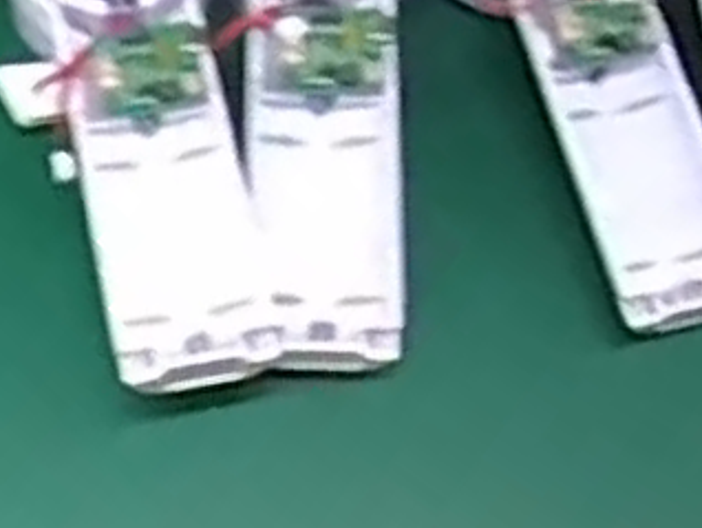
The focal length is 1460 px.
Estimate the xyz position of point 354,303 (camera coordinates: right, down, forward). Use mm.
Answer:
(1, 11, 405)

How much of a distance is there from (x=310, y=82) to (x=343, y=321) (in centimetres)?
7.2

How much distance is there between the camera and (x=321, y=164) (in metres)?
0.425

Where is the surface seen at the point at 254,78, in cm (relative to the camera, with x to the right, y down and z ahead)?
(-2.8, -5.4, 42.1)

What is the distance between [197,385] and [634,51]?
16.7 cm

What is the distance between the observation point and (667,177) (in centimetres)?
43.0

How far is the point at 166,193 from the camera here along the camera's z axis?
0.420m

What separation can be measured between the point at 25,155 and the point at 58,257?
3.3 centimetres

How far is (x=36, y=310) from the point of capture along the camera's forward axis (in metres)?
0.450

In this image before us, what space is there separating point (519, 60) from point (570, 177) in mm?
40

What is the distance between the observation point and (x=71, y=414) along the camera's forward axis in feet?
1.502

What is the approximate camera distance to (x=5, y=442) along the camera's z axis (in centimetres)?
46.5

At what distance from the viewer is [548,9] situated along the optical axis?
434 millimetres

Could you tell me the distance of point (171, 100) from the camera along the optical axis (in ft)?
1.344

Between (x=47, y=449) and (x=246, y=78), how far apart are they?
0.138m

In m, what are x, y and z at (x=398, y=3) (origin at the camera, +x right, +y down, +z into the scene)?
(0.014, -0.077, 0.433)

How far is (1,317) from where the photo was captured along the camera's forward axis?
0.452 meters
